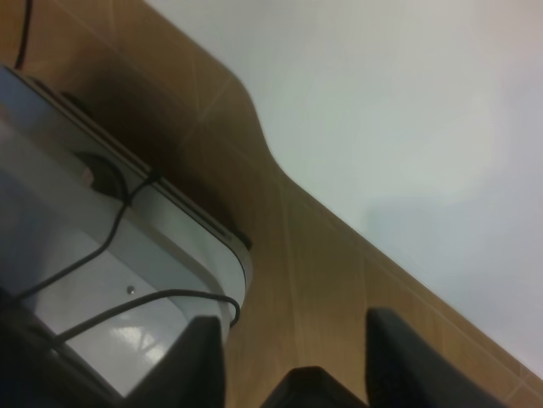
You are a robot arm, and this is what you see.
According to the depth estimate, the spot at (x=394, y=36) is 27.6 centimeters from the camera.
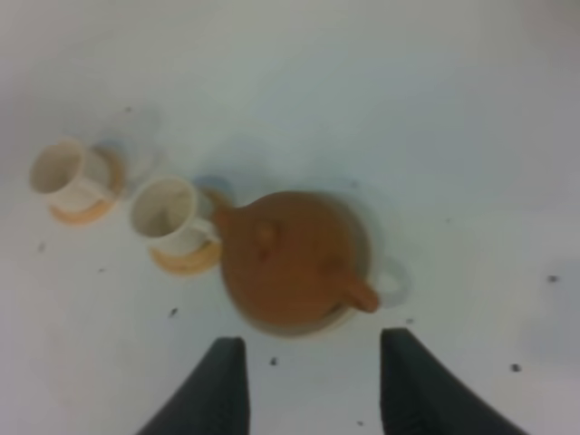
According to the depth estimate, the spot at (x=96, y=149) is 50.6 centimeters from the camera.
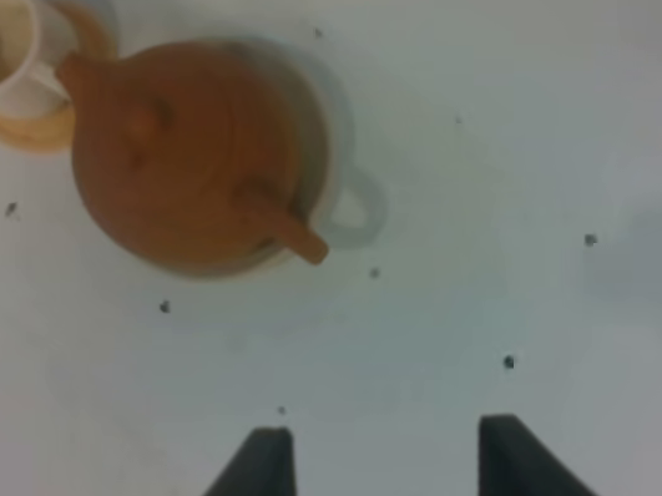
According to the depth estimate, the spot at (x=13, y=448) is 35.4 centimeters from the camera.
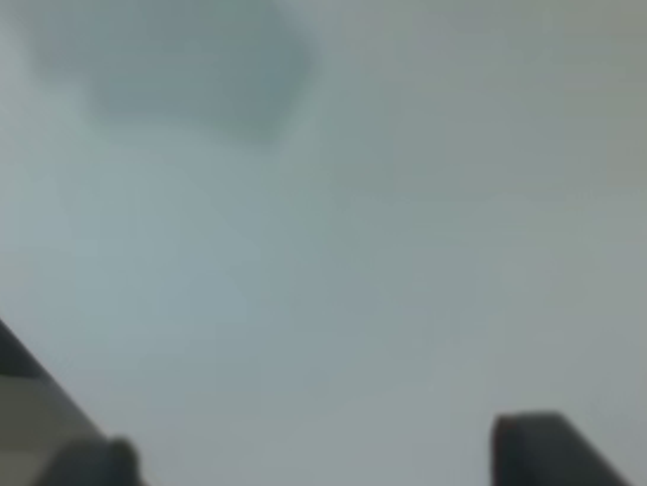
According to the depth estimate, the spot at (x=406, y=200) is 29.2 centimeters from the camera.
